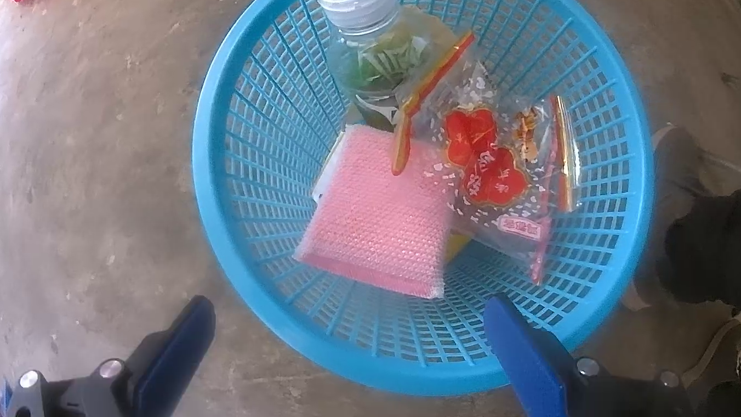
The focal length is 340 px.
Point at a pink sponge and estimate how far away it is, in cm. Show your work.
Position in the image: (377, 226)
Edges: (324, 192), (449, 229)
Size in pixels = sqrt((449 - 324)^2 + (229 - 192)^2) = 130 px
Actual size ≈ 7.9 cm
Depth = focal length * actual size / size in pixels = 340 * 7.9 / 130 = 20.7 cm
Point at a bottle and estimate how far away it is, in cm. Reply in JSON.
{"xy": [380, 38], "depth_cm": 17.6}
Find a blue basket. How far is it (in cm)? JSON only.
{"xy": [271, 110], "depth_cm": 20.9}
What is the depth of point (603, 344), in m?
0.328
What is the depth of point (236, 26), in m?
0.157
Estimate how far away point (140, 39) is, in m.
0.402
